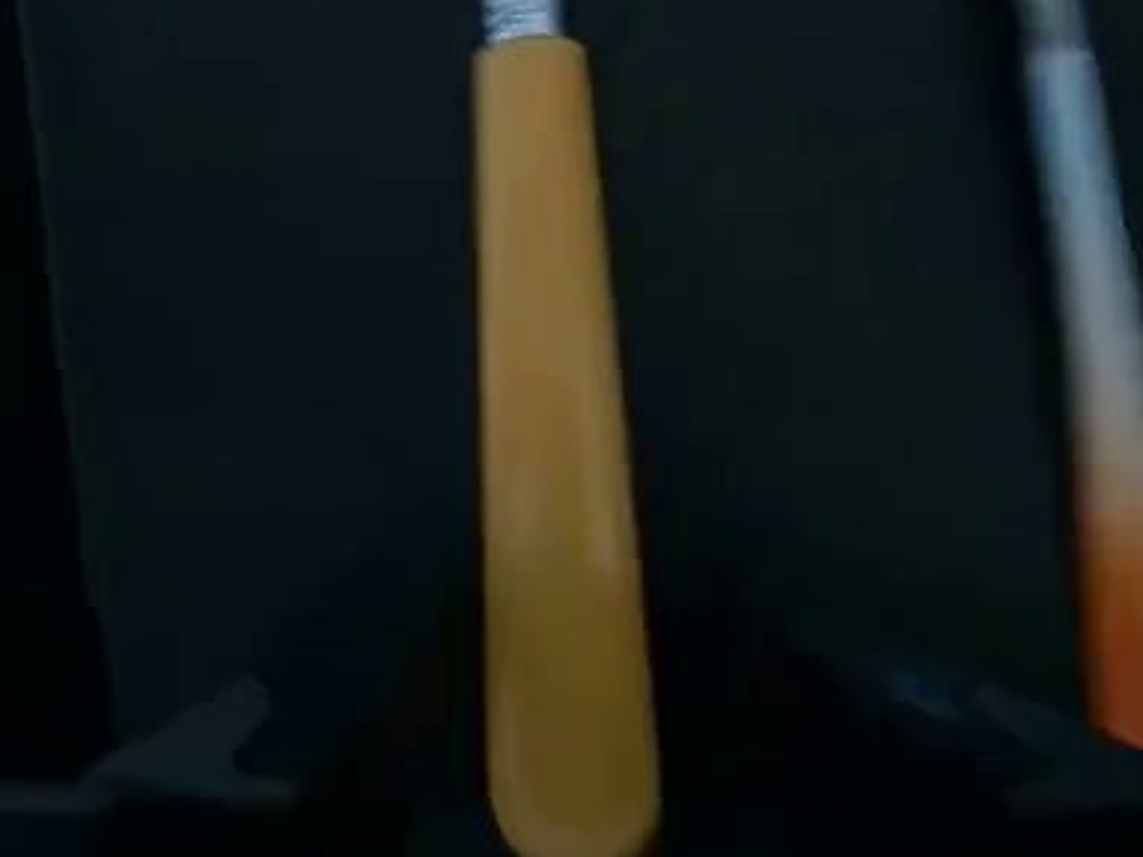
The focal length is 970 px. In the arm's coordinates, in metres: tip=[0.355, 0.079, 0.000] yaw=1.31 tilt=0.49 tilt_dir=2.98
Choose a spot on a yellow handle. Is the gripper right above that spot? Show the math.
Yellow handle: at (570, 685)
Spot straight below the gripper: (596, 606)
Gap right in the image ~ -0.004 m
Gap up in the image ~ -0.008 m
Image right, in the arm's axes = (cos(yaw), sin(yaw)) = (cos(1.31), sin(1.31)) = (0.258, 0.966)
Image up, in the arm's axes = (-sin(yaw), cos(yaw)) = (-0.966, 0.258)
Move = gap right * image right + gap up * image up = -0.004 * (0.258, 0.966) + (-0.008) * (-0.966, 0.258) = (0.007, -0.006) m
Goal = tip + move = (0.355, 0.079) + (0.007, -0.006) = (0.362, 0.073) m
Length of the move = sqrt(0.007**2 + (-0.006)**2) = 0.009 m
Lined up (within 0.02 m)? 0.009 < 0.02, so yes
